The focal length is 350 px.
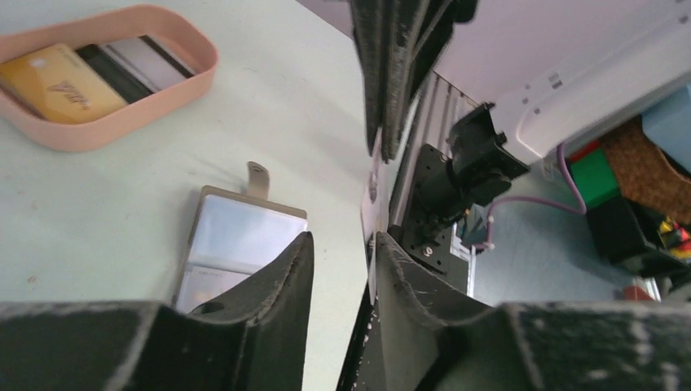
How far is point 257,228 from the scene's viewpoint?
1.030 ft

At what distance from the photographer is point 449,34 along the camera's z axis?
0.17m

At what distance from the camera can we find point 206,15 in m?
0.46

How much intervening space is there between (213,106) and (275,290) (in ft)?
1.16

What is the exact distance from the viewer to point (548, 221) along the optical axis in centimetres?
60.7

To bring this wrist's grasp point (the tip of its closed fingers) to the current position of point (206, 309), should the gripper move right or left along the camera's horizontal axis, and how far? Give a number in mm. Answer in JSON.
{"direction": "left", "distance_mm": 27}

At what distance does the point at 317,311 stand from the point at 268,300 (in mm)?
271

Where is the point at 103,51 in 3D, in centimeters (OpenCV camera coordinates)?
(-23.7, -14.1, 33.6)

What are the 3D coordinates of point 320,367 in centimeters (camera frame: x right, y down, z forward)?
(-2.4, 15.2, 31.0)

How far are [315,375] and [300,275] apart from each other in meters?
0.24

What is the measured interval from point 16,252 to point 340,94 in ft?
1.28

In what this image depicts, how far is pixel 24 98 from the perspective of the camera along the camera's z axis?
0.908 ft

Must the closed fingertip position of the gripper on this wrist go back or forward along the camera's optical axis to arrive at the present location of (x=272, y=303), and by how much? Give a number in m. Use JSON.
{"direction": "back", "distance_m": 0.075}

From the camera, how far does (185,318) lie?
0.132 feet

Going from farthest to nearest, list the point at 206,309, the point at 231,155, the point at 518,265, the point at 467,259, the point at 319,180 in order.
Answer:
the point at 518,265
the point at 467,259
the point at 319,180
the point at 231,155
the point at 206,309

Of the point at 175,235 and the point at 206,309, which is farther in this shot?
the point at 175,235

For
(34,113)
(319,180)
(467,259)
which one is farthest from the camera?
(467,259)

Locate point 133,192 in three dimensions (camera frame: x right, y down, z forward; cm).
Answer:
(-18.8, -0.4, 30.5)

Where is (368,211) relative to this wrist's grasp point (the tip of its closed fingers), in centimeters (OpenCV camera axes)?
(1.0, -1.2, -1.6)

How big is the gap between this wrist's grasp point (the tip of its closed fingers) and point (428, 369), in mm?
94

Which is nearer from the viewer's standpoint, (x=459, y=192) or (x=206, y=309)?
(x=206, y=309)

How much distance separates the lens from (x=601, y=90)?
292 mm

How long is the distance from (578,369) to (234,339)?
0.129 feet

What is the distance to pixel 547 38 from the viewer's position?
22.81 inches

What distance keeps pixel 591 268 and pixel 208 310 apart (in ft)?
2.30

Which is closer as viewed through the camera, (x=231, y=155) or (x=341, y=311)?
(x=341, y=311)

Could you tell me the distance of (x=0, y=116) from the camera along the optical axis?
28.6 centimetres
